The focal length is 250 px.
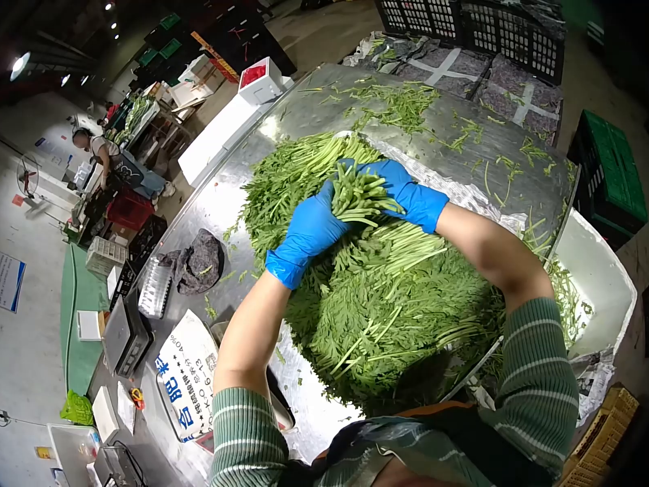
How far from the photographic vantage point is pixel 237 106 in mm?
1765

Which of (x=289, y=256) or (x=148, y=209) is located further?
(x=148, y=209)

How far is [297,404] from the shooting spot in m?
0.501

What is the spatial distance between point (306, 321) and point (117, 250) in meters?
3.726

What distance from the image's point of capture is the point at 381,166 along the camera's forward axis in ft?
1.057

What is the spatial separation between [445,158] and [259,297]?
0.557m

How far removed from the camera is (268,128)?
0.902 meters

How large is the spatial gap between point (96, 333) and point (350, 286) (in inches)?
108.86

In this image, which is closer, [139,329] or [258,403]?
[258,403]

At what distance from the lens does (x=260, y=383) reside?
27.6 cm

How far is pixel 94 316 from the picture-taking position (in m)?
1.874

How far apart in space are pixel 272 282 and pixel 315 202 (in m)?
0.123

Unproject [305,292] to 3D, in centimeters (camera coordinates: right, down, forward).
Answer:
(-3.2, 8.1, 41.1)

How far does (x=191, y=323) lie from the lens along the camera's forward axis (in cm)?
54.8

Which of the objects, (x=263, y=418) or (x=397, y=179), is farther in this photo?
(x=397, y=179)

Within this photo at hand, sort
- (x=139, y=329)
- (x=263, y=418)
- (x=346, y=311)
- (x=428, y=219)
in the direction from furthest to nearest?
(x=139, y=329) → (x=346, y=311) → (x=428, y=219) → (x=263, y=418)

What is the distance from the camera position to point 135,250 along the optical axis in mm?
2357

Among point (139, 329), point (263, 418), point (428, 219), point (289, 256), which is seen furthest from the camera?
point (139, 329)

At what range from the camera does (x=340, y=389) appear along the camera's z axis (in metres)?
0.412

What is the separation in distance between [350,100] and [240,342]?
32.14 inches

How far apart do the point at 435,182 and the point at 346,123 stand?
371 mm

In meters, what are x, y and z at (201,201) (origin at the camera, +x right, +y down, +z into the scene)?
(-0.501, -0.174, 0.921)

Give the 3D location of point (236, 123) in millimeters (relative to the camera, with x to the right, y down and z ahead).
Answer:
(-696, -983, 1770)
